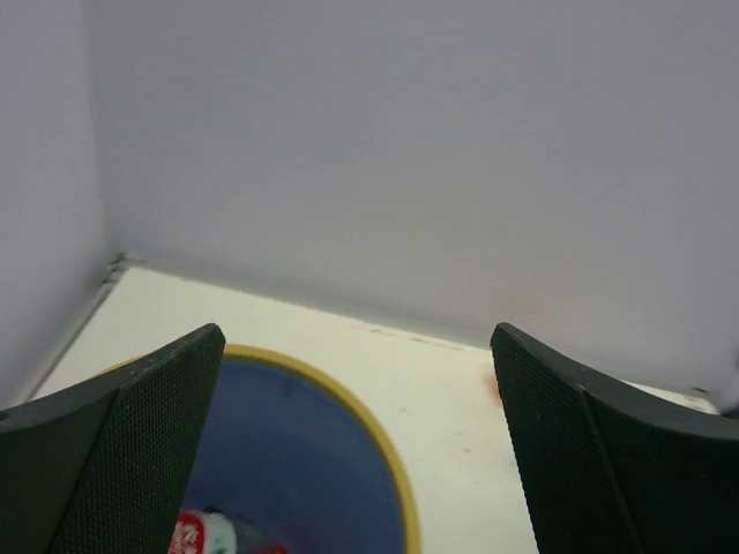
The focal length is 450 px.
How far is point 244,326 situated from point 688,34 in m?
0.692

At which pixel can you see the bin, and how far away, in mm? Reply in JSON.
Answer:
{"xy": [387, 450], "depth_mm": 309}

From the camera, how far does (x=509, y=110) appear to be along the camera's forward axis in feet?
1.863

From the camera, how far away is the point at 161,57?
541 mm

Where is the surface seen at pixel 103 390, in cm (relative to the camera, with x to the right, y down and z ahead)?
(-5.7, 2.3, 9.2)

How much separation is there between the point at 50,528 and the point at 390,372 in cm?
65.6

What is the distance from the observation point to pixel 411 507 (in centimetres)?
28.7

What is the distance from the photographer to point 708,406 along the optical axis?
2.842ft

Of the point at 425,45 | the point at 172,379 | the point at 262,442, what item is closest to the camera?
the point at 172,379

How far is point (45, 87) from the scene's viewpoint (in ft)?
1.628

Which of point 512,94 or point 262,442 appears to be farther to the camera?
point 512,94

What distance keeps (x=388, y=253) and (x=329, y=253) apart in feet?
0.312

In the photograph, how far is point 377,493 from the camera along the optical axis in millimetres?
313

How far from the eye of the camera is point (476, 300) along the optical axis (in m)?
0.786

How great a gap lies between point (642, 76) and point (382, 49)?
314mm

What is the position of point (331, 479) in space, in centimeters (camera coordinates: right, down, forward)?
(-3.7, 16.2, 36.4)

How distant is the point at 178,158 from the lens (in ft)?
2.064

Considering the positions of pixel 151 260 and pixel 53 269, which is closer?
pixel 53 269
